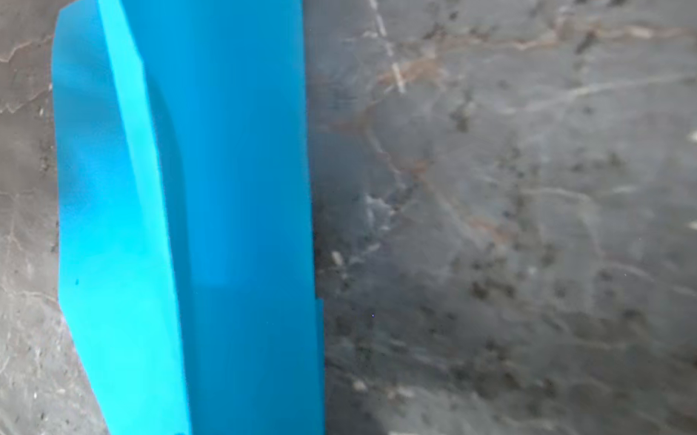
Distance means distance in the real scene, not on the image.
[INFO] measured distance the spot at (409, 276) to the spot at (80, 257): 10.3 cm.
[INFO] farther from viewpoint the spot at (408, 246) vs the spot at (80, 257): The spot at (80, 257).
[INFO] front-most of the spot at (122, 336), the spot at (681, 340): The spot at (681, 340).
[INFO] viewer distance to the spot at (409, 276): 11.2 cm.
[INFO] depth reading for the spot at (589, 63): 10.3 cm.
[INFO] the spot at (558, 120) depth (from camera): 10.4 cm.
